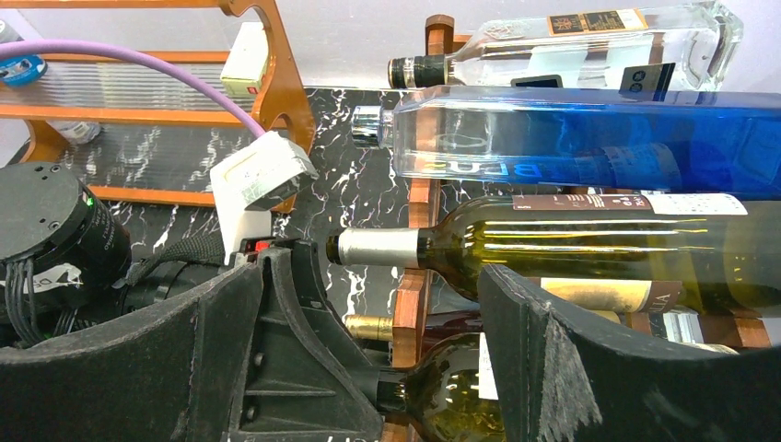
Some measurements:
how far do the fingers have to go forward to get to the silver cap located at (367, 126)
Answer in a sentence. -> In the pointing direction, the distance still to close between the jaws and the silver cap located at (367, 126) is 170 mm.
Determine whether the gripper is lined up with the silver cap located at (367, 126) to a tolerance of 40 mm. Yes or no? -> no
